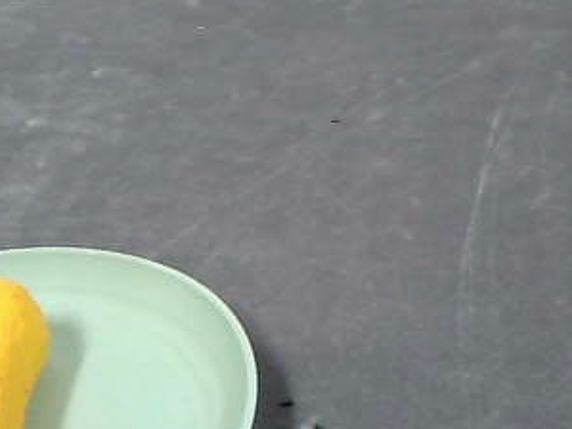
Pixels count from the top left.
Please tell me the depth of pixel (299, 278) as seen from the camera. around 0.376 meters
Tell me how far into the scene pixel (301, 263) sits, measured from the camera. around 0.387 meters
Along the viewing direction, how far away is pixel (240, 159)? around 0.483 meters
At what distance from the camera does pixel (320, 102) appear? around 0.541 meters
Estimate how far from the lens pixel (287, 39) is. around 0.649 meters
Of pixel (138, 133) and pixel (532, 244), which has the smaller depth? pixel (532, 244)
